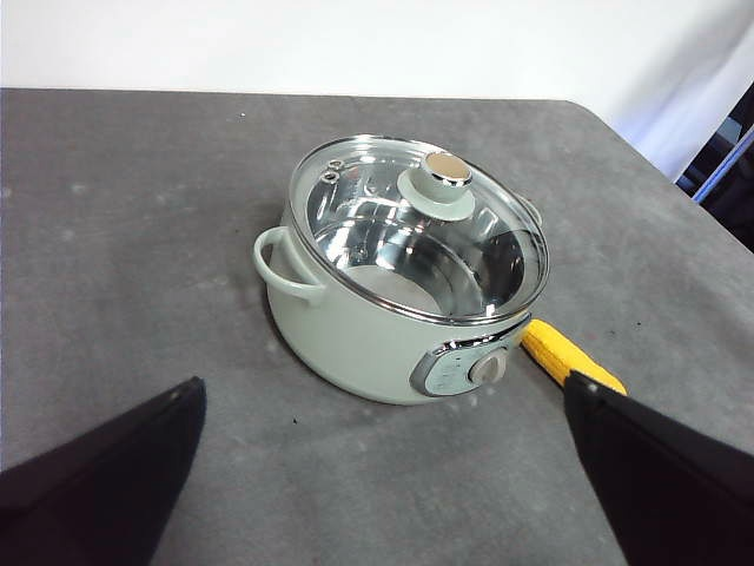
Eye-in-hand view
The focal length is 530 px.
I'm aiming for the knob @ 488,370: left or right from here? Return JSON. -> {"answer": "right"}
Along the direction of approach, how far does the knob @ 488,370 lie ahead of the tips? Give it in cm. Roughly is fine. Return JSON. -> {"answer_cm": 27}
